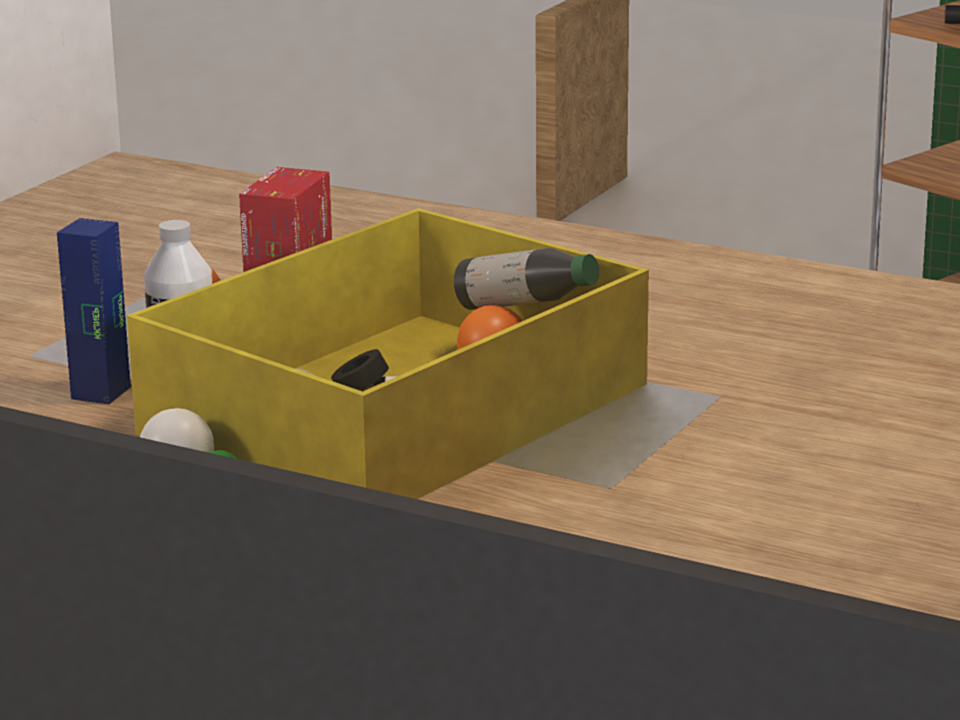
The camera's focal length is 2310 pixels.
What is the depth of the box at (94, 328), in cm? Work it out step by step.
Physical span ≈ 18.0 cm
Edge pixels: (86, 218), (101, 403)
Span in pixels = √((101 - 86)² + (403 - 218)²) = 186 px
Distance = focal length × physical span / span in pixels = 2310 × 18.0 / 186 = 223.5 cm
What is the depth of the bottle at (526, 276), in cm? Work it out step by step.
Physical span ≈ 5.2 cm
Edge pixels: (523, 251), (530, 303)
Span in pixels = √((530 - 523)² + (303 - 251)²) = 52 px
Distance = focal length × physical span / span in pixels = 2310 × 5.2 / 52 = 231.0 cm
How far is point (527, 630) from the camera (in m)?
1.50
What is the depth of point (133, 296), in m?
2.52
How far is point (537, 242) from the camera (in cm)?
230.3
